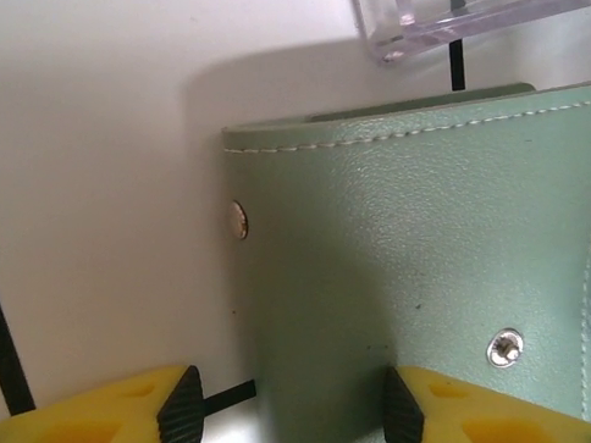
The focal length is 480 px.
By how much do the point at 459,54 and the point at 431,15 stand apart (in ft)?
0.038

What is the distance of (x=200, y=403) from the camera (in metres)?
0.094

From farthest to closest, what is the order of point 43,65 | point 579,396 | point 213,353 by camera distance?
1. point 579,396
2. point 213,353
3. point 43,65

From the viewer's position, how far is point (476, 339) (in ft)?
0.322

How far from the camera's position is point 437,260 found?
89 millimetres

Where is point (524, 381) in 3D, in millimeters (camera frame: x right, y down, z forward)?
(50, 35, 107)

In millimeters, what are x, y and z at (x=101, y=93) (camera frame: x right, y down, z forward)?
(-31, -21, 76)

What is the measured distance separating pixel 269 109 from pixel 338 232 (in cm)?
2.7

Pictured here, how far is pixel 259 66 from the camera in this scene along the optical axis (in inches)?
3.41

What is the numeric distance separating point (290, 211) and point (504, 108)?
0.042 m

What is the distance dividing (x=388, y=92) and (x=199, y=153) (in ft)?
0.137

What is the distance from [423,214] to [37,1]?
0.070 m

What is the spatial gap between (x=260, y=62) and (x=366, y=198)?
31 mm

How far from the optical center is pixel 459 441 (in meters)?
0.064

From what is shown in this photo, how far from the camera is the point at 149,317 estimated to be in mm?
87

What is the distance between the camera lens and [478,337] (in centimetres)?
9.8

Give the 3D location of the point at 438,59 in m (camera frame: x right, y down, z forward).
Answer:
(0.031, -0.035, 0.104)

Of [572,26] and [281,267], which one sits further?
[572,26]

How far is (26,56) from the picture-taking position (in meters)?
0.070

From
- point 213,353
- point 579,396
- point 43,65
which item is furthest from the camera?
point 579,396

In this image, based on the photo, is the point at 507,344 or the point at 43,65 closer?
the point at 43,65

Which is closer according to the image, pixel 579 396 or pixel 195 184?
pixel 195 184

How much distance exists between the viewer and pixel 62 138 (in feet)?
0.246
